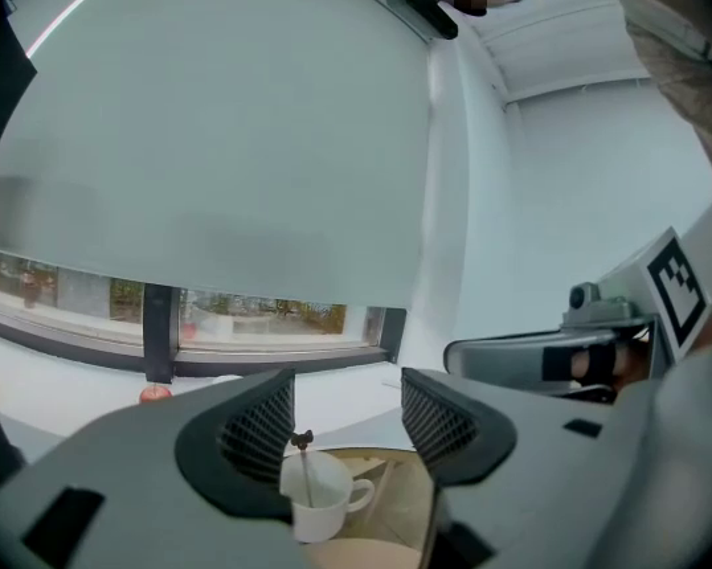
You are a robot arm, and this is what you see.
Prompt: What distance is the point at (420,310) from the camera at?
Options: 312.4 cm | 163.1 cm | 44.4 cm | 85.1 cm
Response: 85.1 cm

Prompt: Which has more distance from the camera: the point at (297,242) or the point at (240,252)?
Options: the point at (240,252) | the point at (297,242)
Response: the point at (297,242)

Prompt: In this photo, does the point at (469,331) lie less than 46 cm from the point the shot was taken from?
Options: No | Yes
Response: No

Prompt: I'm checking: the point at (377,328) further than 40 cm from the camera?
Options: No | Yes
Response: Yes

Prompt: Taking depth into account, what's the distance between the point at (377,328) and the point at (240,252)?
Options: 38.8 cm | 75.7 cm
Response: 75.7 cm

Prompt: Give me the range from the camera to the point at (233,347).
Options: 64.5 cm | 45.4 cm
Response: 64.5 cm

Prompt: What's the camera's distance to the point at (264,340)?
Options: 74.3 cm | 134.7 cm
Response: 74.3 cm

